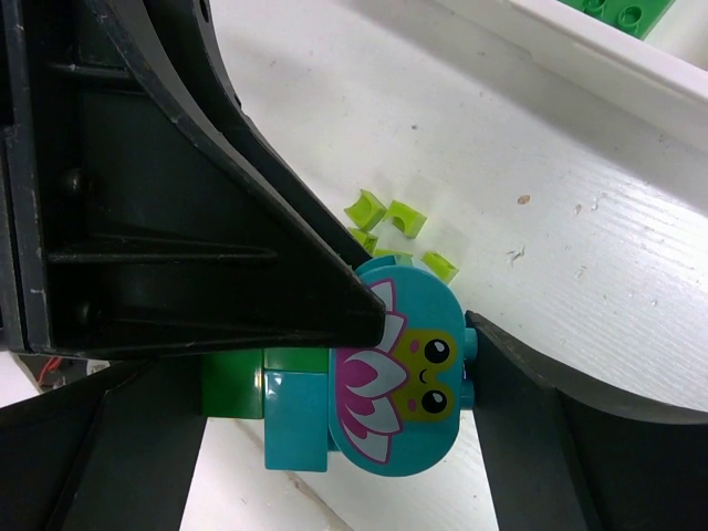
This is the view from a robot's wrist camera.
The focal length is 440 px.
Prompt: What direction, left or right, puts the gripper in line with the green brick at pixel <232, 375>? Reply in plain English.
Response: From the hand's current position, the green brick at pixel <232, 375> is to the left.

